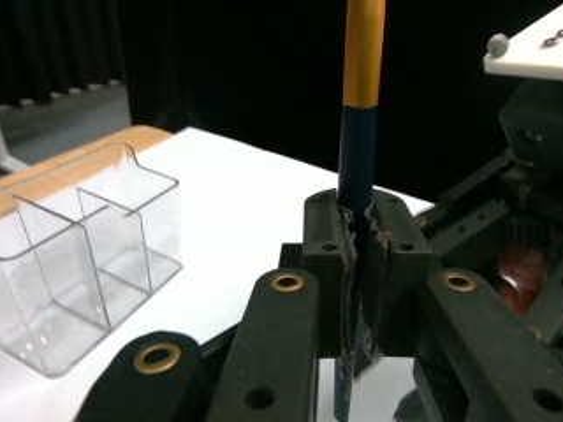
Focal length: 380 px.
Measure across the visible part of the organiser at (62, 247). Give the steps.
Real span ≈ 11.4 cm
Edge pixels: (38, 176), (119, 322)
Span in the image = sqrt((119 - 38)^2 + (322 - 176)^2) = 167 px
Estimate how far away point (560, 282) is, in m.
0.124
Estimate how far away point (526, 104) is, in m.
0.143
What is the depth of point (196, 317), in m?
0.296
